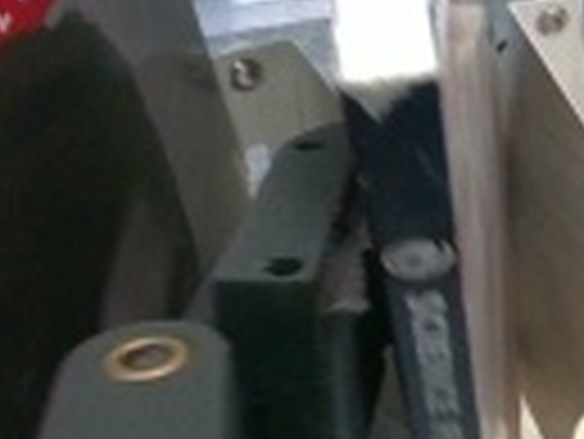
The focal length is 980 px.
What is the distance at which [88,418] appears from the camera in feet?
0.23

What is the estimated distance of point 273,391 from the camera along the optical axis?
0.261 feet

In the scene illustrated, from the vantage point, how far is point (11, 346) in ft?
0.48

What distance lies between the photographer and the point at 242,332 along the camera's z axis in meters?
0.08

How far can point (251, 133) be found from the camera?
0.867 feet

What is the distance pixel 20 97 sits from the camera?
0.498 ft

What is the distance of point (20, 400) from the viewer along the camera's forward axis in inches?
5.69

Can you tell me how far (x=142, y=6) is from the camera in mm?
194

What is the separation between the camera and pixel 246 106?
0.26m
